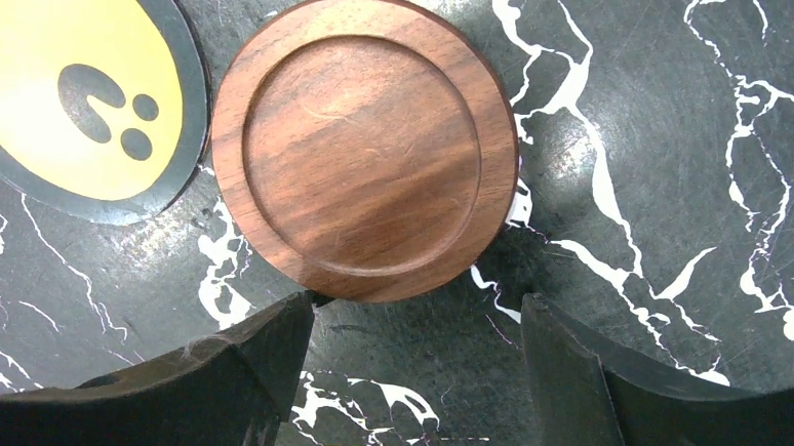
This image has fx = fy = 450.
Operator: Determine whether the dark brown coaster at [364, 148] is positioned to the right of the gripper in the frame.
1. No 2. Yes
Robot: 1.
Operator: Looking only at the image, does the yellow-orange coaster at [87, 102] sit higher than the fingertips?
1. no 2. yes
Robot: 2.
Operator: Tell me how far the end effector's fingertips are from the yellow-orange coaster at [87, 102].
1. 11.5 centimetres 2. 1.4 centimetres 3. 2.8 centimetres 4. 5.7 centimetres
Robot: 1.
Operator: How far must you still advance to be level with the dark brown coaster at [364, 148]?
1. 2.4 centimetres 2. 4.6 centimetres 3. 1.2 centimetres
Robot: 1.
